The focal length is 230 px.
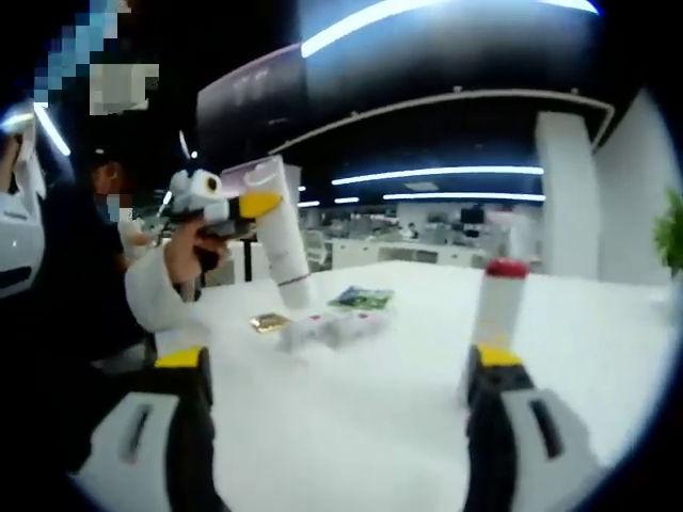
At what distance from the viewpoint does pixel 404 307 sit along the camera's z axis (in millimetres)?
431

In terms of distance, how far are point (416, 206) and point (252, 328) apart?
16.849ft

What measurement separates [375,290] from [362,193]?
486.8cm

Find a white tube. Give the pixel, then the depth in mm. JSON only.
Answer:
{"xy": [280, 240], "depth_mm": 249}

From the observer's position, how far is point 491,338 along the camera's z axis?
0.134 meters

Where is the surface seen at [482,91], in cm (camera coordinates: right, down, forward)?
(163.0, -184.8, 163.4)

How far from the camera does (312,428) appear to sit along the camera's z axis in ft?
0.441

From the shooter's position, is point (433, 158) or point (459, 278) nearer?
point (459, 278)

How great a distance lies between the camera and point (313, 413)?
152 mm

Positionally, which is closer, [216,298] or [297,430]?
[297,430]

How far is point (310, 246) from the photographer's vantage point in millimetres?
3821

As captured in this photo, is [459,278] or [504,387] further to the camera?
[459,278]

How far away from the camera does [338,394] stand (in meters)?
0.180

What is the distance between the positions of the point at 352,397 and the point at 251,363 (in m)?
0.123

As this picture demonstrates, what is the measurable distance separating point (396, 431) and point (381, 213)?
5186 mm

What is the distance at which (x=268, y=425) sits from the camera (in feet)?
0.432

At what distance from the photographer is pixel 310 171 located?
5.179 meters

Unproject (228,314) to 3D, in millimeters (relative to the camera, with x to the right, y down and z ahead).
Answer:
(-203, 112, 365)

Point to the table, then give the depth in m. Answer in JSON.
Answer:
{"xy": [352, 405], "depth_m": 0.164}
